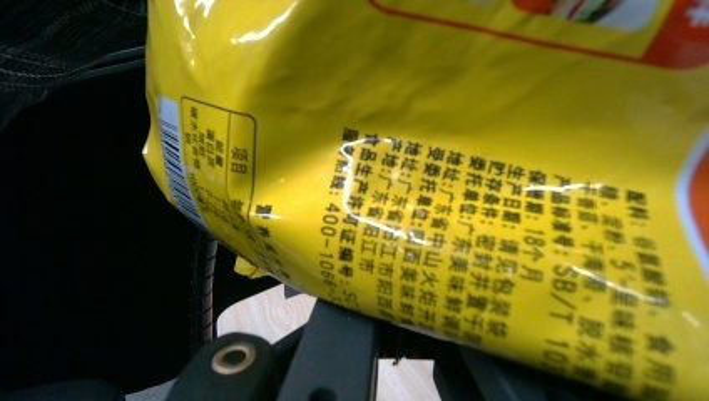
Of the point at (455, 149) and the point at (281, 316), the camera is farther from the point at (281, 316).
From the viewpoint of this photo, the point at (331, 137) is seven centimetres away.
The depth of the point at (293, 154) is seven centimetres.
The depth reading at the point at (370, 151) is seven centimetres.
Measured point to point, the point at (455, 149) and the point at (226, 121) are four centimetres apart.
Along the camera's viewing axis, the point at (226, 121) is seven centimetres out.
